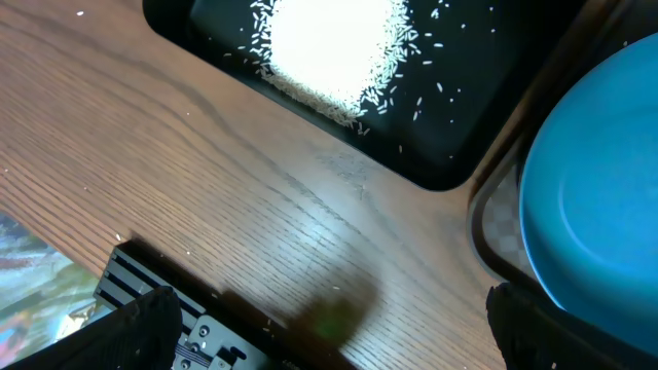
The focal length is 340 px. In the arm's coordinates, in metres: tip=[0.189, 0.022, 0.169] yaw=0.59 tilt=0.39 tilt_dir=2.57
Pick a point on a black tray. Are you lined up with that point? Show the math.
Black tray: at (451, 154)
Going straight down, the gripper lands at: (366, 206)
Gap right in the image ≈ 0.064 m
Gap up in the image ≈ 0.042 m
Image right, in the arm's axes = (cos(yaw), sin(yaw)) = (cos(0.59), sin(0.59)) = (0.831, 0.556)
Image up, in the arm's axes = (-sin(yaw), cos(yaw)) = (-0.556, 0.831)
Move = gap right · image right + gap up · image up = 0.064 · (0.831, 0.556) + 0.042 · (-0.556, 0.831) = (0.030, 0.070) m
New position = tip + move = (0.189, 0.022) + (0.030, 0.070) = (0.219, 0.092) m
Distance to move = √(0.030² + 0.070²) = 0.076 m
Lined up (within 0.02 m)? 0.076 ≥ 0.02, so no
